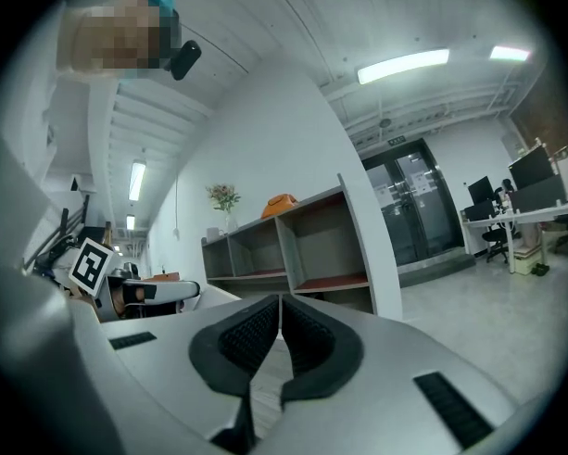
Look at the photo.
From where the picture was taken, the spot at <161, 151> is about 163.1 cm away.
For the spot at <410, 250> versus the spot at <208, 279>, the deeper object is the spot at <410, 250>.
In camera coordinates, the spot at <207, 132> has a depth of 125.7 cm.
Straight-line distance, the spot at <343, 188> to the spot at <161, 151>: 268.6 cm.
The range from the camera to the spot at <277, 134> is 69.9 cm.
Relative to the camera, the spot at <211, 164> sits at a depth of 107.7 cm.
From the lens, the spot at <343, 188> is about 39.0 cm away.
